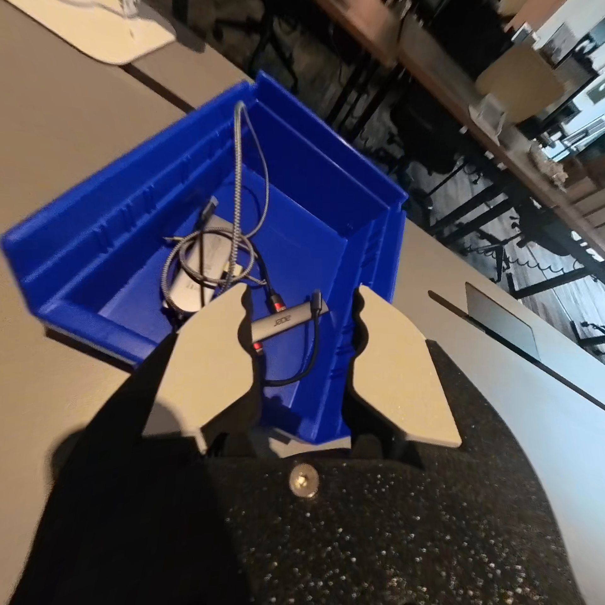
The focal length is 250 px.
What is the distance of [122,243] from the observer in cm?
18.5

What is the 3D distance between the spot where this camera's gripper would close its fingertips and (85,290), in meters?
0.150

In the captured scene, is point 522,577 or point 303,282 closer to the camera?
point 522,577

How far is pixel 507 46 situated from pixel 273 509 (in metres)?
2.491

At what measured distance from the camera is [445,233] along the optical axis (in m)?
2.329

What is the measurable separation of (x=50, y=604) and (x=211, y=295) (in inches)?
8.15

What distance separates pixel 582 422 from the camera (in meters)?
0.578

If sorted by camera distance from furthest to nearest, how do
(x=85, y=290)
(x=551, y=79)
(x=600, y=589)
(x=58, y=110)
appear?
(x=551, y=79) → (x=600, y=589) → (x=58, y=110) → (x=85, y=290)

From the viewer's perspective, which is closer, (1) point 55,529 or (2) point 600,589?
(1) point 55,529

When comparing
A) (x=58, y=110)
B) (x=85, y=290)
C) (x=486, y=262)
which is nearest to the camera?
(x=85, y=290)

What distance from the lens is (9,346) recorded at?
6.82 inches

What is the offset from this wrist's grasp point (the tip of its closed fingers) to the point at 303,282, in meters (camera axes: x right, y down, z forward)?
(0.002, -0.014, 0.172)

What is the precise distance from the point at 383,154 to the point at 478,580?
2.424 m

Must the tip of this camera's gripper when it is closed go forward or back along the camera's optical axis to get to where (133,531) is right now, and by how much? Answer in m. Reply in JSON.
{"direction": "back", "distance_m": 0.101}

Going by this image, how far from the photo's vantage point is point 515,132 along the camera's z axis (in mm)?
1679

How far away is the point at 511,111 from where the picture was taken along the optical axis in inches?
51.83

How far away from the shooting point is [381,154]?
2.043 m

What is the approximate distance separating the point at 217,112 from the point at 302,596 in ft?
0.939

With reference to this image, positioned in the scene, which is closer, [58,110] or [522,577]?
[522,577]

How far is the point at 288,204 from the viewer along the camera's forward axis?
13.94 inches

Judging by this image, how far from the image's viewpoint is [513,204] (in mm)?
1842

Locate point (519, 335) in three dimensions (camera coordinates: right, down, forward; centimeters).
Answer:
(51.3, 7.7, 60.1)

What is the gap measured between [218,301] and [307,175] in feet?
0.911

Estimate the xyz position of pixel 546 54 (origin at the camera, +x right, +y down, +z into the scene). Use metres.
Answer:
(2.171, -2.204, 2.258)

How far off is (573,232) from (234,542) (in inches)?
97.33

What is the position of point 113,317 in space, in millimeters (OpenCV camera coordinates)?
(-153, 12, 206)

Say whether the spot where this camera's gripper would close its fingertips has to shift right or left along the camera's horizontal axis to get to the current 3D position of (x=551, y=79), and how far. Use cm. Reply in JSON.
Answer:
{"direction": "right", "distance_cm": 112.4}
